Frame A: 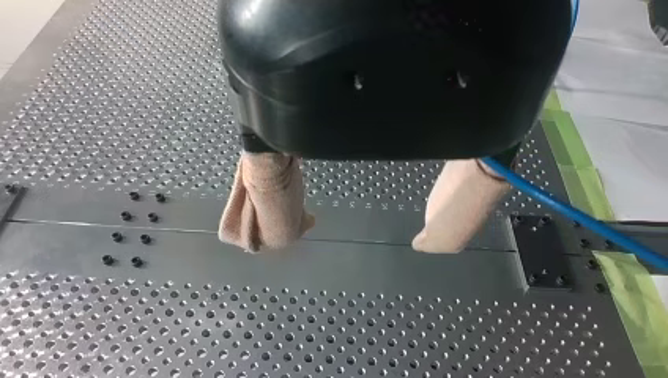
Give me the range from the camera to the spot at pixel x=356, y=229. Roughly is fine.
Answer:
55 centimetres.
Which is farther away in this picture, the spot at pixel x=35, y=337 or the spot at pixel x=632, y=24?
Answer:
The spot at pixel x=632, y=24.
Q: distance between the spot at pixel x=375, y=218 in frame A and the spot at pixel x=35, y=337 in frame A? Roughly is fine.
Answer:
36 centimetres.
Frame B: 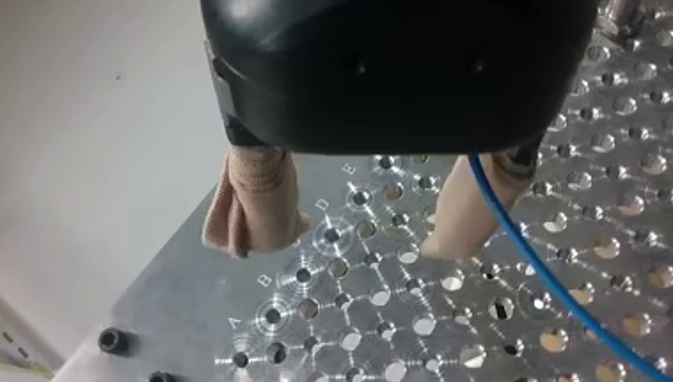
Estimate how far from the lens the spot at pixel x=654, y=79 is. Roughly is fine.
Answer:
23 centimetres.
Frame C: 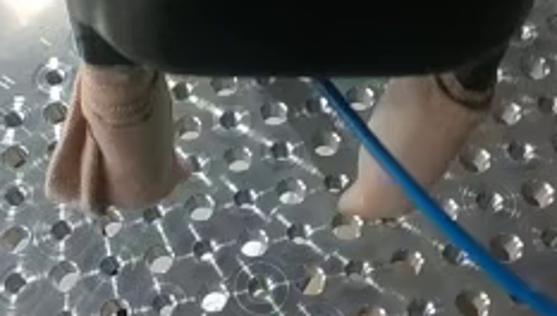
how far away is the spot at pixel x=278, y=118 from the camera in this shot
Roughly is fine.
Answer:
23 centimetres.
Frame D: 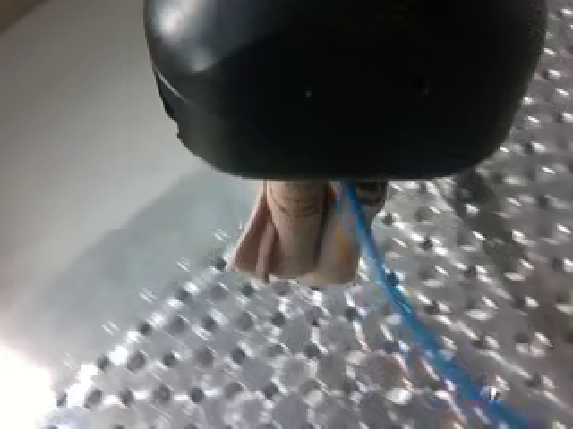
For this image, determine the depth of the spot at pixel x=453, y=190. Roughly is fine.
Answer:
22 centimetres.
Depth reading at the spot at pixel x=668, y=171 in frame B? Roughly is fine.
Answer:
21 centimetres.
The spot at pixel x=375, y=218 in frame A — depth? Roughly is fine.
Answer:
57 centimetres.
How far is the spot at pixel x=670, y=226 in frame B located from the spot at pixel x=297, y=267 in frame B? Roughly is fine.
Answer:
14 centimetres.
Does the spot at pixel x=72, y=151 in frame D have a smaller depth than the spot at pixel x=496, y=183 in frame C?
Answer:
No.
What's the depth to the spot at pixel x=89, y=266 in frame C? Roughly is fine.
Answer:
21 centimetres.
